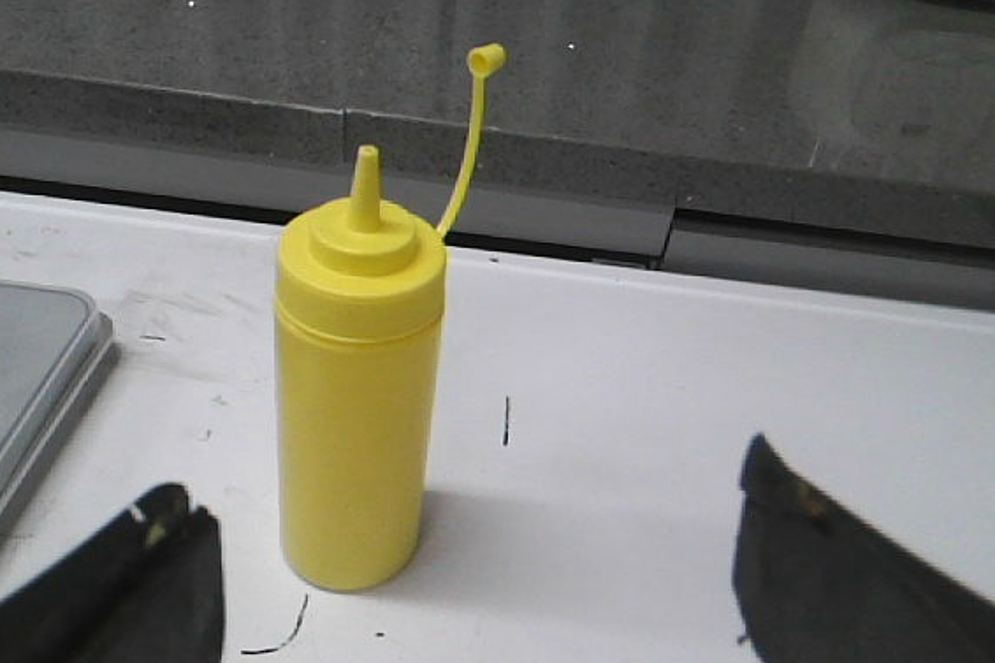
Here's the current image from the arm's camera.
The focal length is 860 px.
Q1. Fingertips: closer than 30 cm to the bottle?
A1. Yes.

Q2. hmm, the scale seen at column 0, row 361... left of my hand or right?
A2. Left.

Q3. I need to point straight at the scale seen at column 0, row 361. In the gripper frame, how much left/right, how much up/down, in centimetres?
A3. Left: 22.6 cm; down: 10.5 cm.

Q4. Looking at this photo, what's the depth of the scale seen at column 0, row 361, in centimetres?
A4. 42.4 cm.

